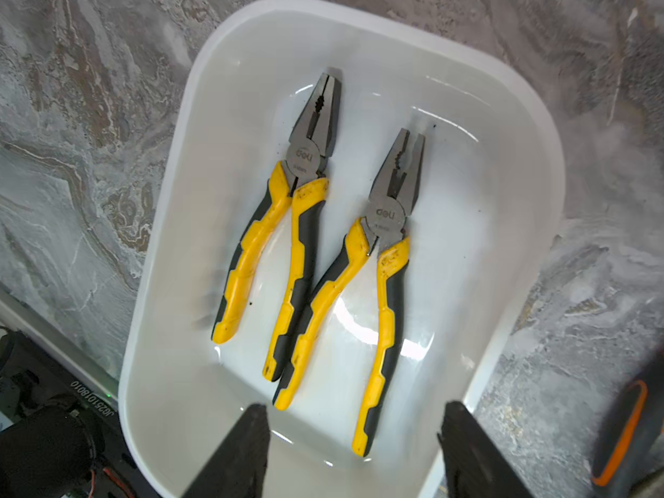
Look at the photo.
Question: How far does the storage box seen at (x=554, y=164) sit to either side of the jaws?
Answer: 6.7 cm to the right

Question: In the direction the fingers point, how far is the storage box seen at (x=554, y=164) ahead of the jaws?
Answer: 5.9 cm

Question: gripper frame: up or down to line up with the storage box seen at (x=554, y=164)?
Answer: up

